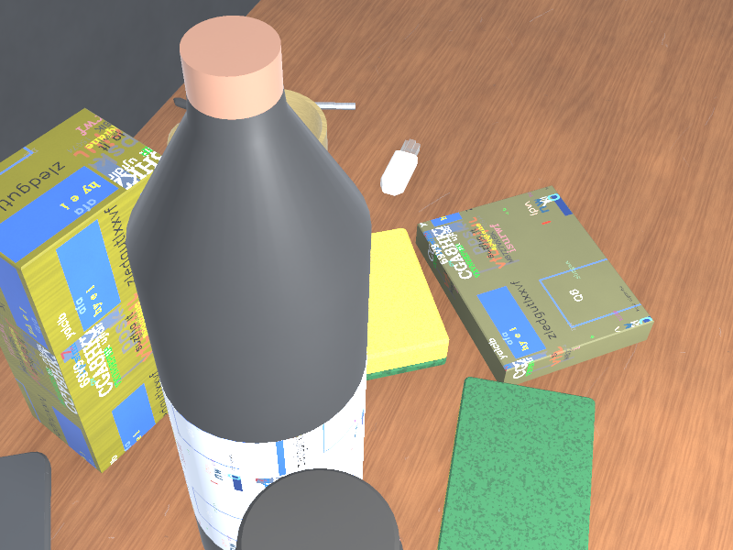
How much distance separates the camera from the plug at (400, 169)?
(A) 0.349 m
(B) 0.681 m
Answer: (B) 0.681 m
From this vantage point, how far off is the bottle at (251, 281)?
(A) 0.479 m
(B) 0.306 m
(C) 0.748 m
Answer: (B) 0.306 m
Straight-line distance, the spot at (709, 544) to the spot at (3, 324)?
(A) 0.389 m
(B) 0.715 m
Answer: (A) 0.389 m
